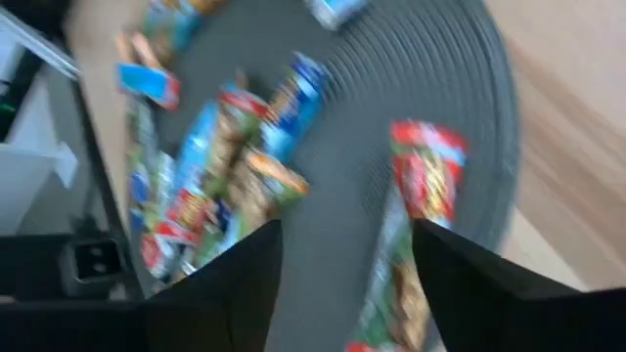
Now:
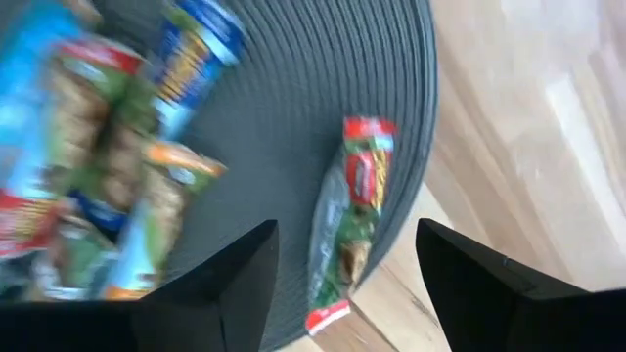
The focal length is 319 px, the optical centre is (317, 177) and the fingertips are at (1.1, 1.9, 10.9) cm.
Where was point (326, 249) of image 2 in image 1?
[380, 270]
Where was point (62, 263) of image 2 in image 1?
[197, 249]
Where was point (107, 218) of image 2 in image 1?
[226, 217]
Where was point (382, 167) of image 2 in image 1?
[439, 174]
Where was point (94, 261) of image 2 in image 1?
[211, 250]
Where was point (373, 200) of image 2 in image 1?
[425, 210]
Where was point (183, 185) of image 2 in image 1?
[272, 192]
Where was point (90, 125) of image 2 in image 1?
[230, 146]
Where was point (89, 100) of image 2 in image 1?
[232, 129]
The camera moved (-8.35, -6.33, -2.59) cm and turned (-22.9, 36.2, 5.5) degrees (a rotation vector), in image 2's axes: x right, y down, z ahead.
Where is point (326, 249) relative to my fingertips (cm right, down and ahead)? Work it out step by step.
In image 1: (380, 270)
Lens distortion: small
Corrected for the turn = (380, 270) rotated by (22.9, -36.2, -5.5) degrees = (170, 141)
Shift in x = 170 - 326 = -156 px
Pixels from centre = 170 - 317 = -147 px
Depth = (focal length * move right - pixels from centre * move ahead) / shift = (319 * (-8.35) - (-147) * (-2.59)) / (-156) = (-2663.65 - 380.73) / (-156) = -3044.38 / (-156) = 19.5 cm
Right of the camera = (x - centre x) * depth / focal length = (326 - 317) * 19.5 / 319 = 0.6 cm
Down from the camera = (y - centre y) * depth / focal length = (249 - 177) * 19.5 / 319 = 4.4 cm
Offset = (right, down, depth) - fingertips = (0.6, 4.4, 19.5) - (1.1, 1.9, 10.9) = (-0.5, 2.5, 8.6) cm
Is that point where the fingertips would close? no
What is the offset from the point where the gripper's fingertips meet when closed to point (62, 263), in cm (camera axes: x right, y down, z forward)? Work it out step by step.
In image 1: (197, 249)
Lens distortion: small
Corrected for the turn = (197, 249) rotated by (22.9, -36.2, -5.5) degrees = (-153, 152)
Shift in x = -153 - 62 = -215 px
Pixels from centre = -153 - 317 = -470 px
Depth = (focal length * move right - pixels from centre * move ahead) / shift = (319 * (-8.35) - (-470) * (-2.59)) / (-215) = (-2663.65 - 1217.3) / (-215) = -3880.95 / (-215) = 18.1 cm
Right of the camera: about -14.7 cm
Down from the camera: about 4.9 cm
Offset = (right, down, depth) - fingertips = (-14.7, 4.9, 18.1) - (1.1, 1.9, 10.9) = (-15.8, 3.0, 7.2) cm
Is that point where the fingertips would close? no
